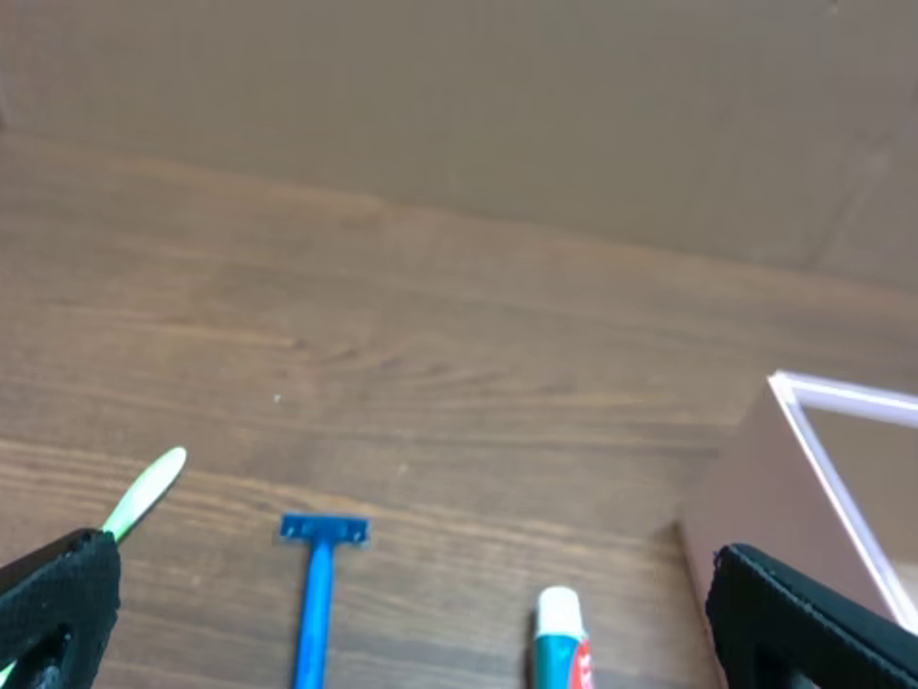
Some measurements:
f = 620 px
| the blue razor lateral offset (cm; positive means right) | -3.9 |
| hand lateral shift for the green toothbrush (cm; positive means right) | -12.3 |
